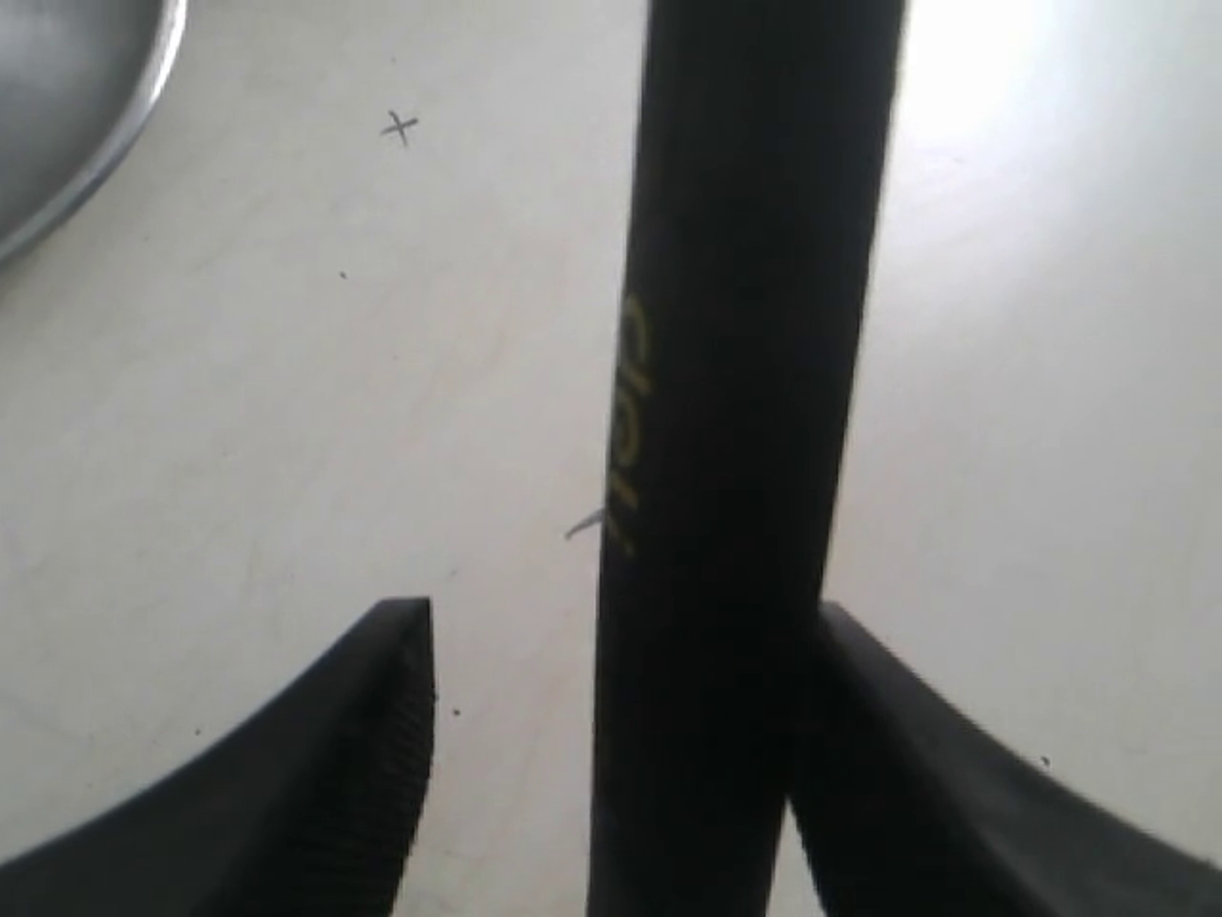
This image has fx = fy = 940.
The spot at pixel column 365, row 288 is 0 millimetres above the table.
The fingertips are 84 millimetres off the table.
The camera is 198 millimetres above the table.
